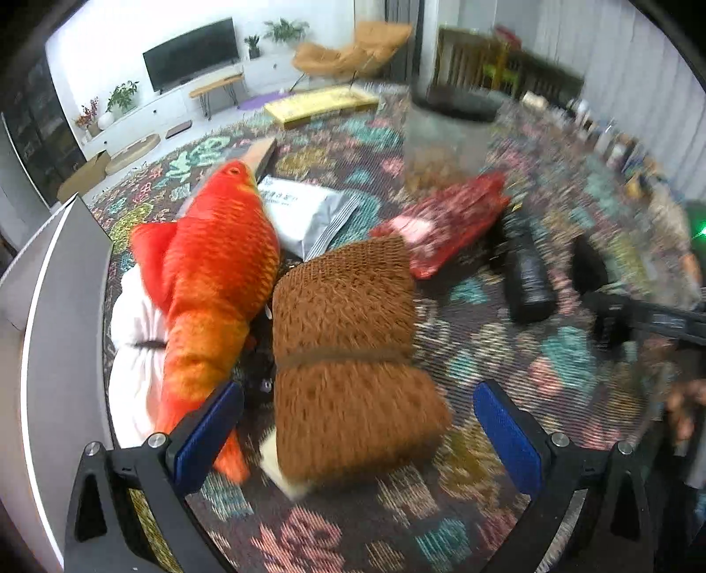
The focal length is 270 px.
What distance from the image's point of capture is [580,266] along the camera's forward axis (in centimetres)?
19.8

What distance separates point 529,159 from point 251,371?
0.486 meters

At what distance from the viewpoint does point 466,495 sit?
135 mm

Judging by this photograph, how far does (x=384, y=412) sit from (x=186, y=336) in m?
0.108

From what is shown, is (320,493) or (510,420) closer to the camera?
(510,420)

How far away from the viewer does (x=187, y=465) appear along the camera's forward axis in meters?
0.056

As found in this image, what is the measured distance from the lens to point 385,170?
294 millimetres

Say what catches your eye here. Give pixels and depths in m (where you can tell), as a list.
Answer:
- red patterned pouch [446,221]: 0.184 m
- black plastic roll [525,273]: 0.185 m
- clear container [446,132]
- orange plush fish [212,282]: 0.140 m
- white bin [58,344]
- silver packet [309,212]: 0.224 m

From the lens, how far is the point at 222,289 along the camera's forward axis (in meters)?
0.143

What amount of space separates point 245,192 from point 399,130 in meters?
0.288

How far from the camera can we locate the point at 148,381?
0.399ft

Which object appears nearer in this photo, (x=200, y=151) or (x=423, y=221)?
(x=423, y=221)

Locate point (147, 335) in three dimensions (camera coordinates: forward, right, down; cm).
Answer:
(12.9, -12.8, 2.0)

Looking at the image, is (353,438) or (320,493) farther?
(320,493)

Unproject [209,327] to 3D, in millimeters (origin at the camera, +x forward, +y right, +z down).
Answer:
(132, -80, 13)

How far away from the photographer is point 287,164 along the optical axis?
1.004 feet

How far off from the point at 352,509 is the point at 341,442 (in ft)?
0.279

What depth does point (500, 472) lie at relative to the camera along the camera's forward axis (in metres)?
0.141
